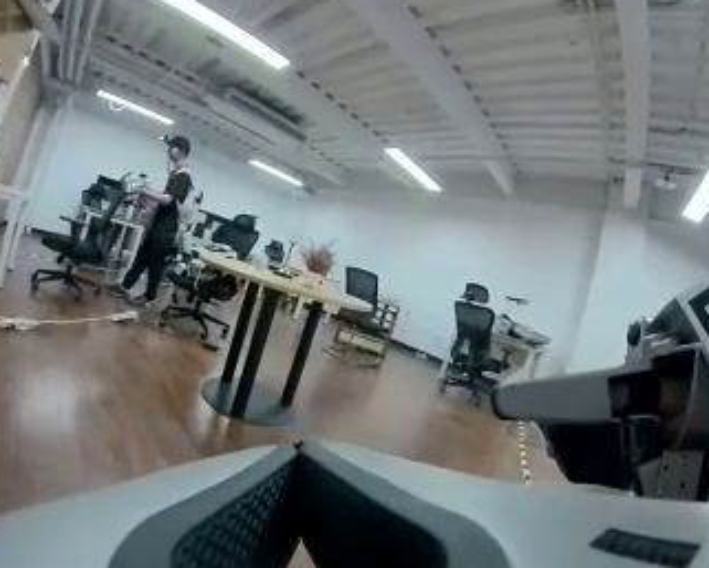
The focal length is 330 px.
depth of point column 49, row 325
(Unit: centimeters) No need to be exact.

160 centimetres.

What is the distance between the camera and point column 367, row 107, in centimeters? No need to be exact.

382 centimetres.

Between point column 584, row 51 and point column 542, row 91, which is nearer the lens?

Point column 584, row 51.

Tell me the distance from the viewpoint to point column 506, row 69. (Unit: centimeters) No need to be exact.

252 centimetres.

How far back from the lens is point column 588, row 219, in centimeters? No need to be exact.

383 centimetres.

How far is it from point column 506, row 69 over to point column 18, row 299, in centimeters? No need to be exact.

431 centimetres.

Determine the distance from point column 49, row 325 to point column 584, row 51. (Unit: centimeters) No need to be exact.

422 centimetres.

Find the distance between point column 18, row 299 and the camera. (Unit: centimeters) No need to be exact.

169 centimetres.

